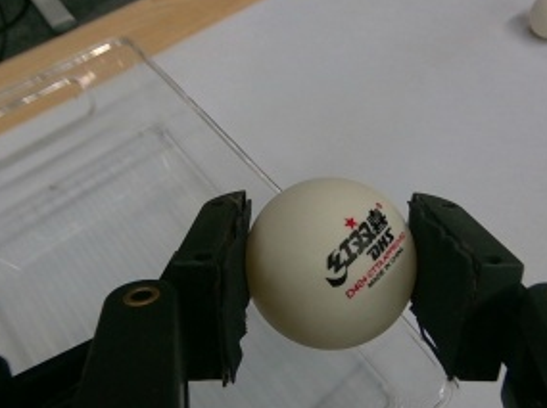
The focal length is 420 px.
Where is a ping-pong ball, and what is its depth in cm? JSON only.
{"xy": [331, 255], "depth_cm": 8.2}
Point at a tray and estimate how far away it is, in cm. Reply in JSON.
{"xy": [50, 184], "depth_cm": 28.4}
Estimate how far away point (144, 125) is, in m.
0.31
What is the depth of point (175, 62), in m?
0.34
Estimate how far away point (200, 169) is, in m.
0.29
